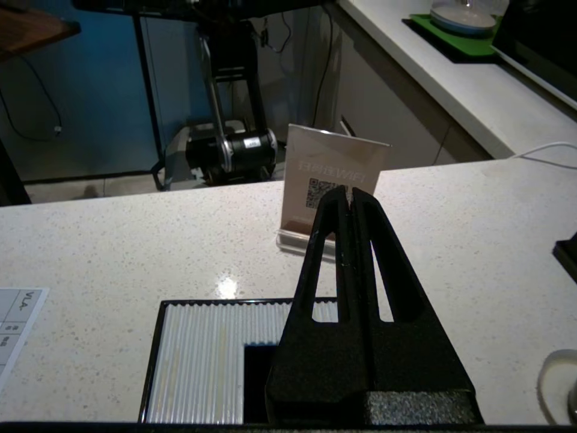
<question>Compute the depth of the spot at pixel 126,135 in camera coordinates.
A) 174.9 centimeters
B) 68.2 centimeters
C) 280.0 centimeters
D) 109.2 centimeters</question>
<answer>A) 174.9 centimeters</answer>
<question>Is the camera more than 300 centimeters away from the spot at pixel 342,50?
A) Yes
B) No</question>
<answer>B) No</answer>
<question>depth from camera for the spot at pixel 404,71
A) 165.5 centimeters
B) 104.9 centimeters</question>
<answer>B) 104.9 centimeters</answer>
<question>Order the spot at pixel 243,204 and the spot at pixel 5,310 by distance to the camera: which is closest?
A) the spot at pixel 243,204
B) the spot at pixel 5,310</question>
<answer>B) the spot at pixel 5,310</answer>
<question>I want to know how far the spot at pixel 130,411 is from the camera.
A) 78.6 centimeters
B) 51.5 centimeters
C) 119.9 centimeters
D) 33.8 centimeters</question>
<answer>D) 33.8 centimeters</answer>
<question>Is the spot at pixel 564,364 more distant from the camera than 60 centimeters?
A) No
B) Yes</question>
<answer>A) No</answer>
